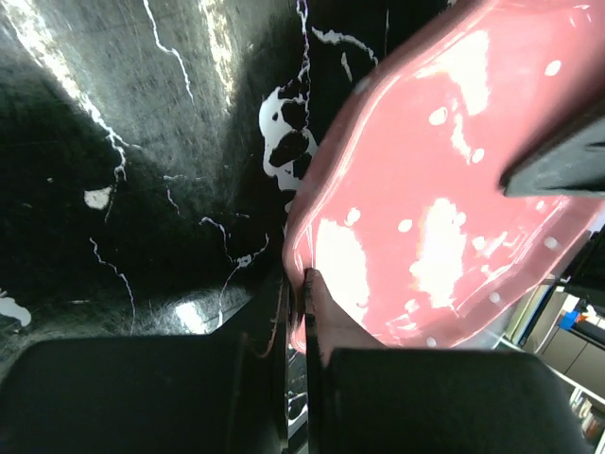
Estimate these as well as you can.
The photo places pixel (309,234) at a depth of 13.5 cm.
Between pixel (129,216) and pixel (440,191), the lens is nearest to pixel (129,216).
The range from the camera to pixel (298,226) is 12.1 cm.
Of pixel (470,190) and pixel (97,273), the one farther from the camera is pixel (470,190).
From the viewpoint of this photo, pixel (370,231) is 16.1 cm away.
